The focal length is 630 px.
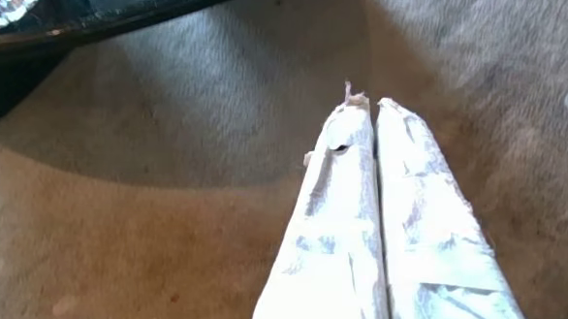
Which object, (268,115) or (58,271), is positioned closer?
(58,271)

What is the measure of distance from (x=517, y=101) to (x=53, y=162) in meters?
0.606

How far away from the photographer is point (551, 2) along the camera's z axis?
2.937 ft

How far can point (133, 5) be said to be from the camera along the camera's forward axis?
348 millimetres

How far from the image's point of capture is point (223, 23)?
0.895 metres

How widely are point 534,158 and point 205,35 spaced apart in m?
0.474

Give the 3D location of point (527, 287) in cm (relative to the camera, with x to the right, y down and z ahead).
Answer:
(28.1, 14.9, 71.0)

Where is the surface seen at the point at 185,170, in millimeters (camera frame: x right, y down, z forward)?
(-123, 15, 793)

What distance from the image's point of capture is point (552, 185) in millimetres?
767

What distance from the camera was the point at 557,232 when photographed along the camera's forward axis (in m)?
0.740

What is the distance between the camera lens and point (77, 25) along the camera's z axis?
34.4 cm

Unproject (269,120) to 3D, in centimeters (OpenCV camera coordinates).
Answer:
(-1.8, -4.9, 82.1)

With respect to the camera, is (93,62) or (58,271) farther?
(93,62)

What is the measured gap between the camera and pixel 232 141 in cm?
81.0

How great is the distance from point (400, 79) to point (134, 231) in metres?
0.397

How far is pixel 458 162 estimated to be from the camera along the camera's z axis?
78.2 cm

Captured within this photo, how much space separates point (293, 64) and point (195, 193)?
0.225m

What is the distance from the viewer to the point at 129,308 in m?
0.717

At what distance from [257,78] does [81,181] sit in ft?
0.860

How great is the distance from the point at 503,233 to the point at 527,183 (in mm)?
76

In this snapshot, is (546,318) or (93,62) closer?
(546,318)
